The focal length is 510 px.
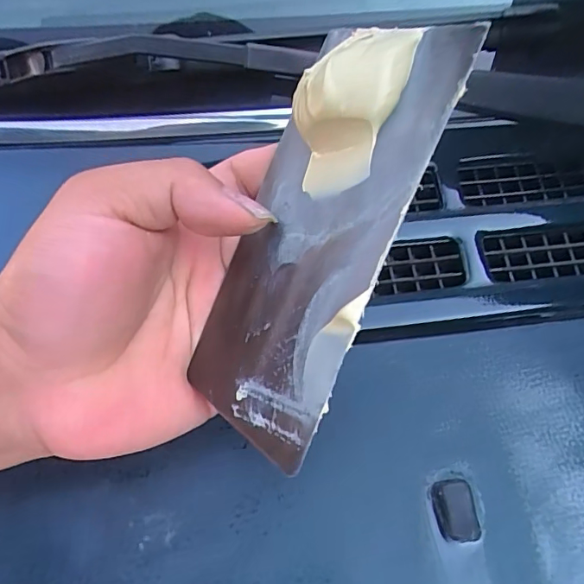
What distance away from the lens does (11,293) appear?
0.148 meters

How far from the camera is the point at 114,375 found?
0.164 m

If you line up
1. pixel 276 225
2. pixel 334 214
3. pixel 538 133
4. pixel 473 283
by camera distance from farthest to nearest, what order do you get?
pixel 538 133 > pixel 473 283 > pixel 276 225 > pixel 334 214

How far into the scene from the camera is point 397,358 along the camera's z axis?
0.734 feet

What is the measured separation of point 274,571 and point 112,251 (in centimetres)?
12.6

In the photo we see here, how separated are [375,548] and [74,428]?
0.372ft

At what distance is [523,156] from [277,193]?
0.176 meters

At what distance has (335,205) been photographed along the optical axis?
152 millimetres

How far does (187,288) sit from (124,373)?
0.039 metres

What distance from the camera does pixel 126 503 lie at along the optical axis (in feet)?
0.637

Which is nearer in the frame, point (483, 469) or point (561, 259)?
point (483, 469)

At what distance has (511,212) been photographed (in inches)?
10.63

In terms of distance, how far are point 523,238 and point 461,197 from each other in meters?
0.038

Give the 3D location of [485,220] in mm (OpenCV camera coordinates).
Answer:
(101, -37, 267)

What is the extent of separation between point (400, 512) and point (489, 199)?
0.170m

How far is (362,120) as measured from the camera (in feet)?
0.478

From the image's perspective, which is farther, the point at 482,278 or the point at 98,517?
the point at 482,278

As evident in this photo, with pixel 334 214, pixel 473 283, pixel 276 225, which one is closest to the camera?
pixel 334 214

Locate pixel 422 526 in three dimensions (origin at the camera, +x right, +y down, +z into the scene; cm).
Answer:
(4.8, 8.7, 18.9)

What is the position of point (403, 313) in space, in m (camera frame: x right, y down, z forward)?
(0.052, 0.010, 0.239)

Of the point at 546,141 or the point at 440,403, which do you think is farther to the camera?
the point at 546,141

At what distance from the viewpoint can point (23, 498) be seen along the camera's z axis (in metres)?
0.196

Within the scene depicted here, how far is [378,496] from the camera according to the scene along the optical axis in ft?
0.635
